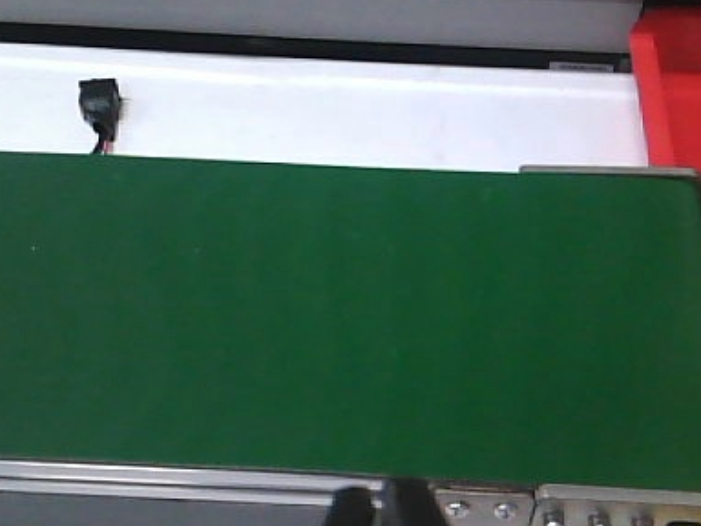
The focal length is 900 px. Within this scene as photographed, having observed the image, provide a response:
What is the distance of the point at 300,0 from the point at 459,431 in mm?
324

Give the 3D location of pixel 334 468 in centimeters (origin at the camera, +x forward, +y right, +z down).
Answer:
(29.2, -0.5, 6.7)

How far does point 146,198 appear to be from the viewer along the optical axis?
0.378 m

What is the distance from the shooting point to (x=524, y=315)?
0.332 metres

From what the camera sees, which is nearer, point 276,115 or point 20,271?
point 20,271

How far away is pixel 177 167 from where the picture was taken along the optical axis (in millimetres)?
390

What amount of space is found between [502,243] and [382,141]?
0.168 metres

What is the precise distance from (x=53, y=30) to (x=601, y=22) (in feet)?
1.092

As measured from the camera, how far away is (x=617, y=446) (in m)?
0.293

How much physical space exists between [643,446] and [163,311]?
17.8 centimetres

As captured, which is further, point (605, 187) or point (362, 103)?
point (362, 103)

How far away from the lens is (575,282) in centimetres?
34.1

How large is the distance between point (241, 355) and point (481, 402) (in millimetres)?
87

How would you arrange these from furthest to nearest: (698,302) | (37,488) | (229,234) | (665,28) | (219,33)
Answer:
(219,33)
(665,28)
(229,234)
(698,302)
(37,488)

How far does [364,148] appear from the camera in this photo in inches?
19.79

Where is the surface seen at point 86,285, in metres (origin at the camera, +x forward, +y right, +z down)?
(0.346, -0.100, 0.009)

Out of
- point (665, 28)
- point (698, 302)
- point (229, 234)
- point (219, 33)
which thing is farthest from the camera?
point (219, 33)

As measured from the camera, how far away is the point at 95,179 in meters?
0.386

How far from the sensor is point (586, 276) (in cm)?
34.3

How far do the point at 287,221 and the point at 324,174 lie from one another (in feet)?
0.101

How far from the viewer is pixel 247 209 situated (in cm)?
37.2

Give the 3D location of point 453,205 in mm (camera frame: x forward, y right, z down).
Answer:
(371, 43, -24)
